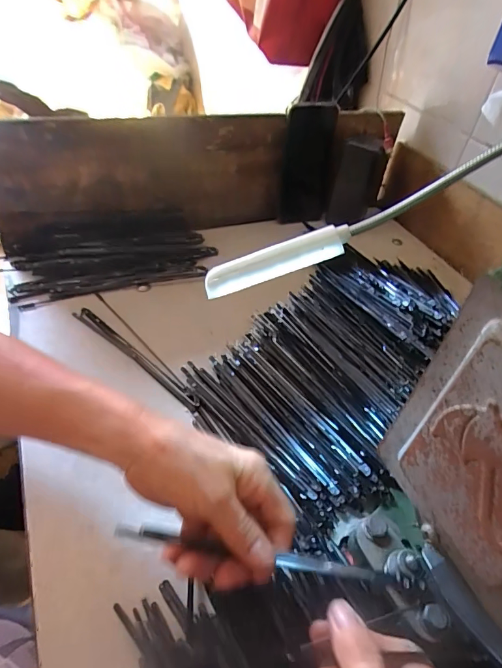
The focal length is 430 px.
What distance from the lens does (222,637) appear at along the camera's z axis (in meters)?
0.28

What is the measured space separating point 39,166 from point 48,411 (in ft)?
1.19

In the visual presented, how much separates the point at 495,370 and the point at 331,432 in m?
0.25

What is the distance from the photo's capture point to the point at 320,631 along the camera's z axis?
235 mm

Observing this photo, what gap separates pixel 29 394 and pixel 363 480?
25.6 cm

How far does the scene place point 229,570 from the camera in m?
0.26

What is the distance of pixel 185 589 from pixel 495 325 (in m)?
0.27

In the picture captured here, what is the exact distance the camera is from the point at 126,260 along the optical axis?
54.4 centimetres

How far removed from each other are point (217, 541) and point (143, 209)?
1.532 feet

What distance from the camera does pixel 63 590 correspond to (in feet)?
0.96

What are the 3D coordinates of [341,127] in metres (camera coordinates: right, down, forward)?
(0.132, -0.302, 0.621)

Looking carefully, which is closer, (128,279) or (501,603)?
(501,603)

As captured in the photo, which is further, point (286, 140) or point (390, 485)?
point (286, 140)

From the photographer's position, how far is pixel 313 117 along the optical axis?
0.60 m

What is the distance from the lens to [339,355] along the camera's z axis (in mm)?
430

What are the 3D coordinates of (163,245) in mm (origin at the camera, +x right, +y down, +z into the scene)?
(-117, -119, 570)

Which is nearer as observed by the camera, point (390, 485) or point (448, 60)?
point (390, 485)

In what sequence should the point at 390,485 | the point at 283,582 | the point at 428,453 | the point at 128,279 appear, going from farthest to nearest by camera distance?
the point at 128,279 → the point at 390,485 → the point at 283,582 → the point at 428,453

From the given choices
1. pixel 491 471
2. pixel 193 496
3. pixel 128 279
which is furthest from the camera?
pixel 128 279

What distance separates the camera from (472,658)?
27.4 centimetres

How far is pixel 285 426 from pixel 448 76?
0.62 m

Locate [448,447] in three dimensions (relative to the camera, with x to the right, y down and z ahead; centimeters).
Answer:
(8.0, 4.6, 17.1)

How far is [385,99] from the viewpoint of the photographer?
2.382ft
